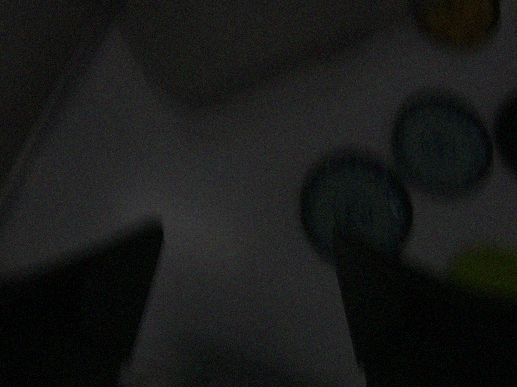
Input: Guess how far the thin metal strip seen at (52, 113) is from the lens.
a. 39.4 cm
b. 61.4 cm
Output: a
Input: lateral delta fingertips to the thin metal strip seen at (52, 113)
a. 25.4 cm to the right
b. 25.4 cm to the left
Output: b
